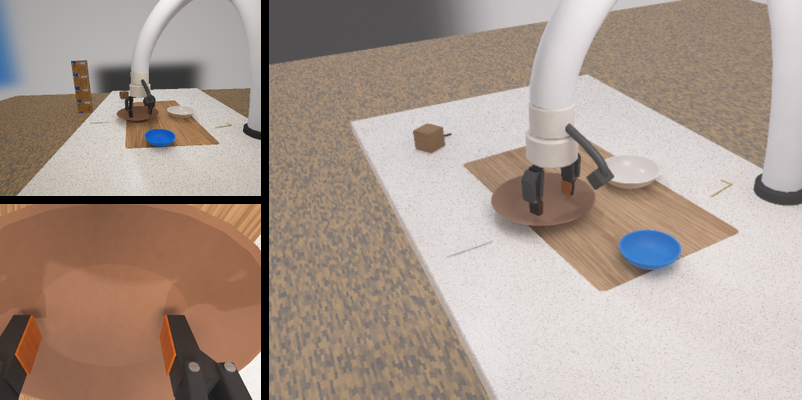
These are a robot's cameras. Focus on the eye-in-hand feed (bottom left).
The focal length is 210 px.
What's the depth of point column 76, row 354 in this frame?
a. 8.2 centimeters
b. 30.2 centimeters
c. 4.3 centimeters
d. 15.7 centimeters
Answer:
d
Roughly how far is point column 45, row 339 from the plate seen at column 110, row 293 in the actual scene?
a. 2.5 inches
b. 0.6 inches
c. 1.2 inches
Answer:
a
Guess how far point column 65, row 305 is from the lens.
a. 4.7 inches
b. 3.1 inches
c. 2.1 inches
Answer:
a
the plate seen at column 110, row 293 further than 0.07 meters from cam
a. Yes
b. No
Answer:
a
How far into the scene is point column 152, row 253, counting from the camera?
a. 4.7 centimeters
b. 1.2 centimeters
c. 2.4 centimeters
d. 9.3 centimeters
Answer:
d
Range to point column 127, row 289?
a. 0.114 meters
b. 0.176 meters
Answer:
a
